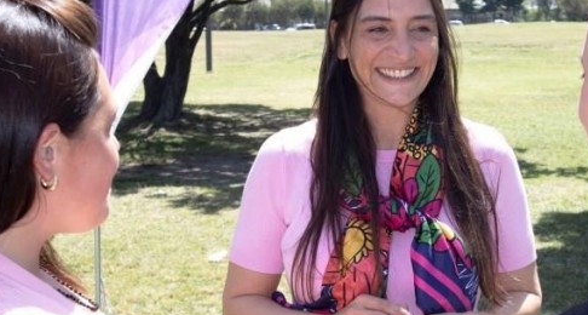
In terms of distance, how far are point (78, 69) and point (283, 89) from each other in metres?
27.3

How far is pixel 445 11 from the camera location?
8.82ft

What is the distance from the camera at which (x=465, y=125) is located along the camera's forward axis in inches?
101

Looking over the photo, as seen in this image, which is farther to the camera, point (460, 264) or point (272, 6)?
point (272, 6)

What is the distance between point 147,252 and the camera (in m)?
8.74

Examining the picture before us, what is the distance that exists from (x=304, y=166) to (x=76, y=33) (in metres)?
0.90

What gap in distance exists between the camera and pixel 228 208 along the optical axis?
10745 mm

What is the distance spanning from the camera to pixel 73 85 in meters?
1.62

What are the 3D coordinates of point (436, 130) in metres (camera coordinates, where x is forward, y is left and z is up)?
(2.51, -0.36, 0.07)

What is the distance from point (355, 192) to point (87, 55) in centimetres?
91

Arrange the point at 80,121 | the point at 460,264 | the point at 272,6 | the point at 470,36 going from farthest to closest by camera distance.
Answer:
the point at 272,6, the point at 470,36, the point at 460,264, the point at 80,121

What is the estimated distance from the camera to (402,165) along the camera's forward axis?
2.46m

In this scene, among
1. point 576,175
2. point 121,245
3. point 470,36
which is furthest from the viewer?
point 470,36

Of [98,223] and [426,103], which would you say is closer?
[98,223]

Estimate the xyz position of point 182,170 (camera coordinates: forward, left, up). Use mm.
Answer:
(13873, 1536, -178)

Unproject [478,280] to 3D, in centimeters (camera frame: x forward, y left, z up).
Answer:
(243, -46, -30)

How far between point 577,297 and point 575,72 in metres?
26.8

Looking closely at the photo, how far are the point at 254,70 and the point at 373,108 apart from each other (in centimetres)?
3432

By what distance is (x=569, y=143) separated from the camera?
50.8 ft

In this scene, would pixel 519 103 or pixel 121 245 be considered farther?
pixel 519 103

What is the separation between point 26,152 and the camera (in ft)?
5.12

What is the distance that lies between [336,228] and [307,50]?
44496 millimetres

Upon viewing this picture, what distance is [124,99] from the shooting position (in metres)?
3.67
